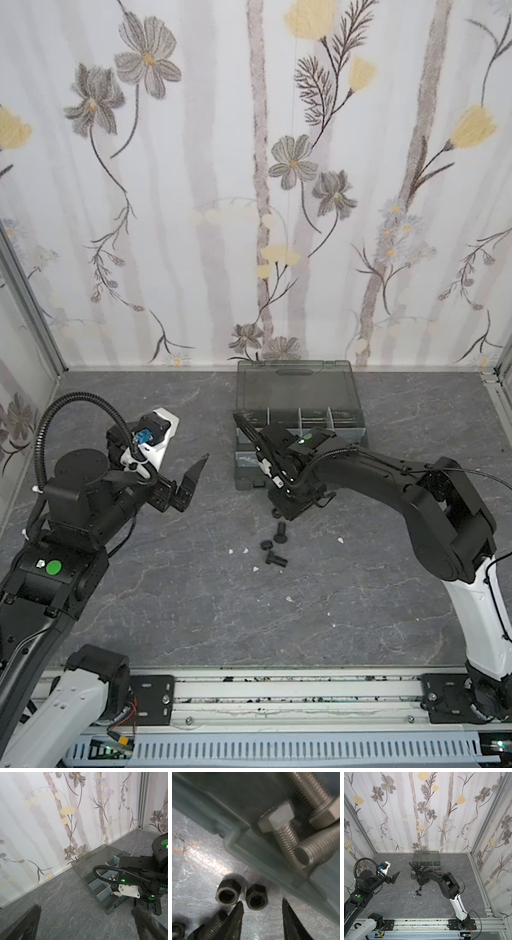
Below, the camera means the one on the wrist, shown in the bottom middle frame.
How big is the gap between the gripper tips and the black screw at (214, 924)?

5.2 cm

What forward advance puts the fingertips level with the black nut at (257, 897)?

0.7 cm

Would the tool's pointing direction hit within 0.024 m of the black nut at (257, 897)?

yes

